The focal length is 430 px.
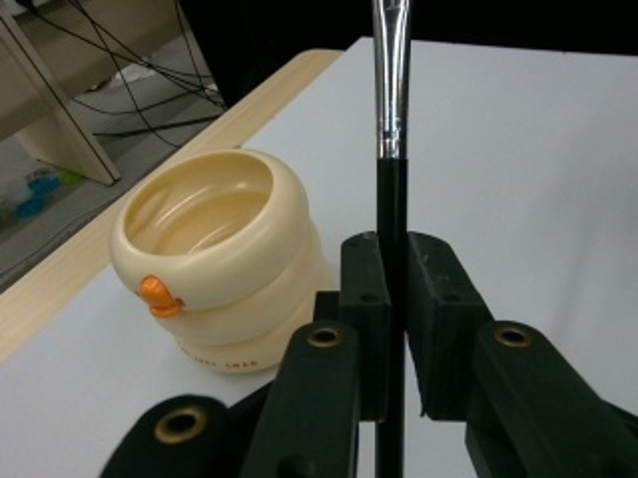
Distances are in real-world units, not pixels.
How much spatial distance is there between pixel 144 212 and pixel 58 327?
14.1cm

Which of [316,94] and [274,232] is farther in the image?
[316,94]

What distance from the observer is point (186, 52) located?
1.97m

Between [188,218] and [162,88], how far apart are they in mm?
2222

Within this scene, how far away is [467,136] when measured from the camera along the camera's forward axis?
1.238 ft

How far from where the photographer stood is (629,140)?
1.081 ft

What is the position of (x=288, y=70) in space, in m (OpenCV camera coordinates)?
(-0.041, -0.227, 0.589)

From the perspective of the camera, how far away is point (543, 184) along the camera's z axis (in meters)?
0.32

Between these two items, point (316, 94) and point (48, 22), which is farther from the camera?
point (48, 22)

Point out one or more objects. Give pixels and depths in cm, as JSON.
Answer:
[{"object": "small orange knob", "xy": [160, 297], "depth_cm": 19.6}, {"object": "silver metal ferrule", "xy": [389, 90], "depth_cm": 9.5}]

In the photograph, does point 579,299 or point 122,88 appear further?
point 122,88

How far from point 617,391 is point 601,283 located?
70 mm

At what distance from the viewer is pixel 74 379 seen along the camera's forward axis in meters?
0.28

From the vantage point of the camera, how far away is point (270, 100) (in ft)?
1.77

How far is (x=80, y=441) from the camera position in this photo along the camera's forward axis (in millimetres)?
253

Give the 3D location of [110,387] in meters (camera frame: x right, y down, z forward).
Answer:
(-0.126, 0.091, 0.275)

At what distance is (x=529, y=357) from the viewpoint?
0.205ft

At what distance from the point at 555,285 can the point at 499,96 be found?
9.01 inches
